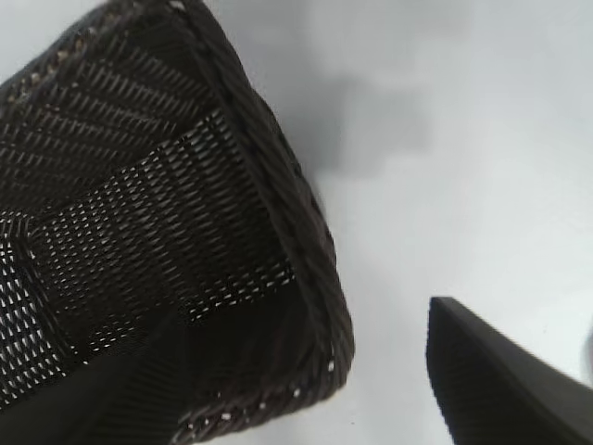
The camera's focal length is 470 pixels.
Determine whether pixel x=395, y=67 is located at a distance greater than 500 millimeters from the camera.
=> No.
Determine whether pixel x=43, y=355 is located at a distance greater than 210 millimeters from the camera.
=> Yes.
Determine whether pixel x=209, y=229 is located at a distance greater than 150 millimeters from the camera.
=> Yes.
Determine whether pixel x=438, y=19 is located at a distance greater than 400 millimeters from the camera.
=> No.
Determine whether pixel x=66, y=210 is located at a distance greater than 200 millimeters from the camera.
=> Yes.
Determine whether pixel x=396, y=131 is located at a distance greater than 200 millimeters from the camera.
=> Yes.
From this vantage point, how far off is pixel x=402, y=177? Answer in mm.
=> 296 millimeters or so.
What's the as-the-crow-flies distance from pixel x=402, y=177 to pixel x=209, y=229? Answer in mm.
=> That's roughly 133 millimeters.
